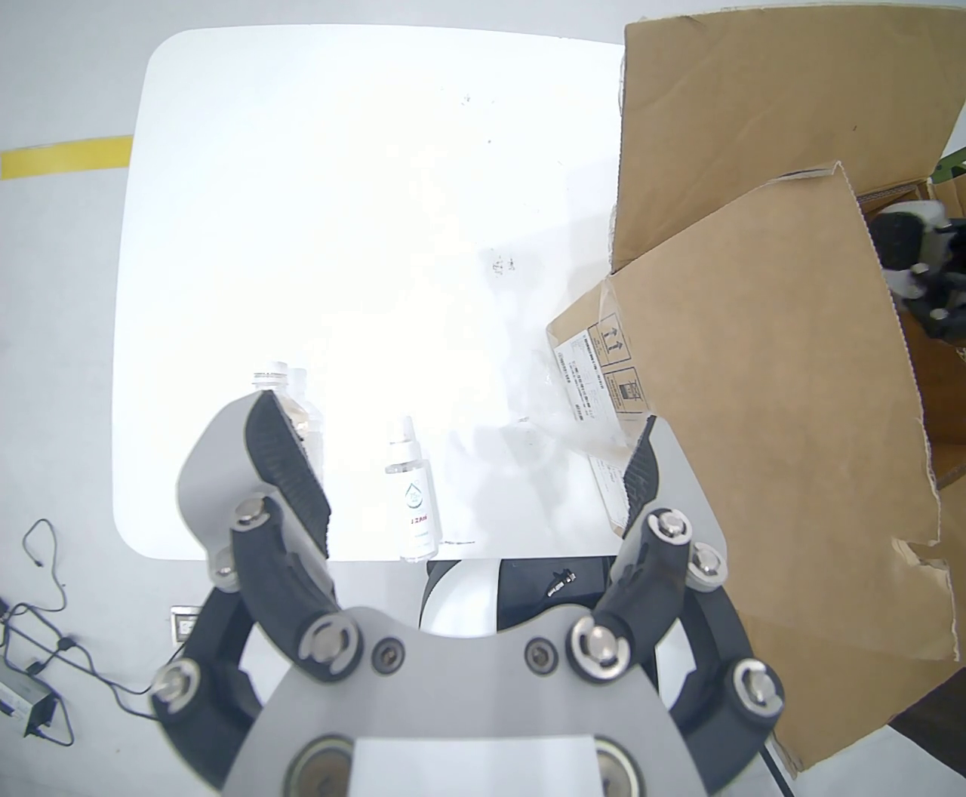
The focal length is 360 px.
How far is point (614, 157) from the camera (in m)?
0.398
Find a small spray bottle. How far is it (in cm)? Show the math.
Position in the image: (410, 493)
Endpoints: (396, 422), (420, 561)
Size in the image = √((420 - 396)² + (561 - 422)²) = 141 px
Actual size ≈ 13.3 cm
Distance from the camera = focal length · actual size / size in the image = 360 · 13.3 / 141 = 34.0 cm
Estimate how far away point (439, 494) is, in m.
0.382
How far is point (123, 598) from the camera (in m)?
0.877
